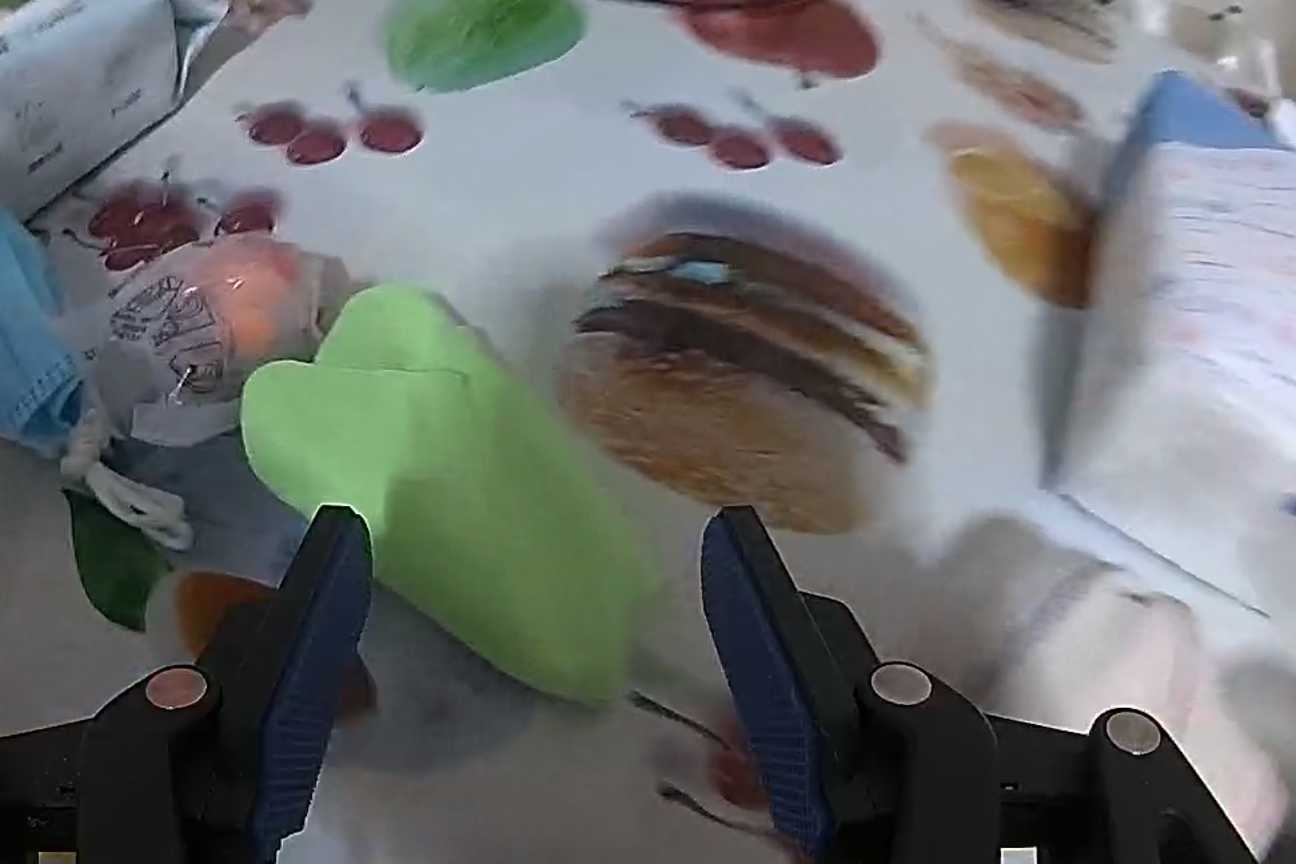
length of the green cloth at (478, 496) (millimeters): 85
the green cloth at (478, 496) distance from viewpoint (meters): 0.154
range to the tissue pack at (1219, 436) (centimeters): 12.3
